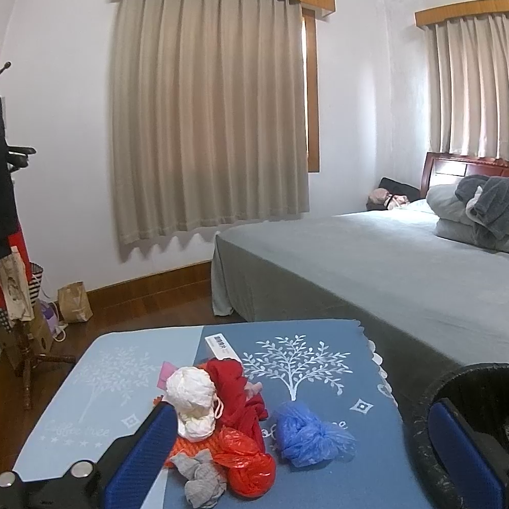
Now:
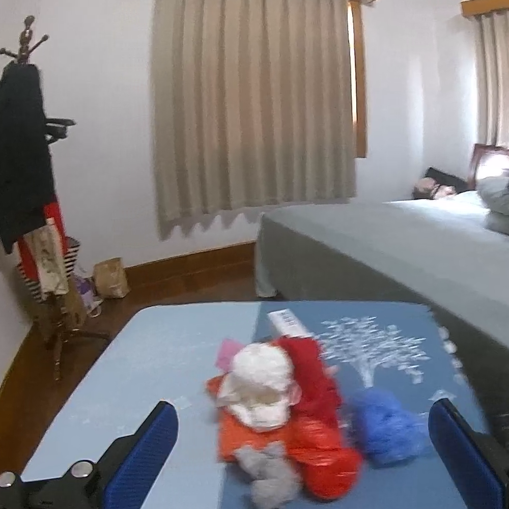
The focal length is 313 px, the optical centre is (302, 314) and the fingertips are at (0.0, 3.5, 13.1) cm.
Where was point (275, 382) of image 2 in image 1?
[200, 399]
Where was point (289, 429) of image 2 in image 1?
[215, 439]
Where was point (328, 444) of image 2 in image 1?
[244, 450]
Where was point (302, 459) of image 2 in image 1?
[223, 463]
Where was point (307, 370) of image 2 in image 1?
[227, 388]
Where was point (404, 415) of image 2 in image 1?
[316, 424]
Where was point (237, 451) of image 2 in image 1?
[174, 458]
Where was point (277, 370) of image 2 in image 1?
[201, 390]
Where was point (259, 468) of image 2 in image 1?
[192, 472]
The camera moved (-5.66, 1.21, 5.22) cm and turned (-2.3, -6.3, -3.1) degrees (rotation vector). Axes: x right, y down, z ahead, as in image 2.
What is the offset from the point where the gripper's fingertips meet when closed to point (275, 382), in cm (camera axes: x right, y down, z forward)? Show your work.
Same point in image 1: (200, 399)
Lens distortion: too large to triangulate
Depth ≈ 30.3 cm
Right of the camera ≈ -2.7 cm
Down from the camera ≈ 6.8 cm
From the fingertips = (right, down, depth) − fingertips = (-2.7, 6.8, 30.3) − (0.0, 3.5, 13.1) = (-2.7, 3.3, 17.2) cm
Would the fingertips close on that exact spot? no
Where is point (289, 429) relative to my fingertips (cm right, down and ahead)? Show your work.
Same point in image 1: (215, 439)
Lens distortion: too large to triangulate
Depth ≈ 27.3 cm
Right of the camera ≈ -1.2 cm
Down from the camera ≈ 10.6 cm
From the fingertips = (right, down, depth) − fingertips = (-1.2, 10.6, 27.3) − (0.0, 3.5, 13.1) = (-1.2, 7.1, 14.2) cm
Would the fingertips close on that exact spot? no
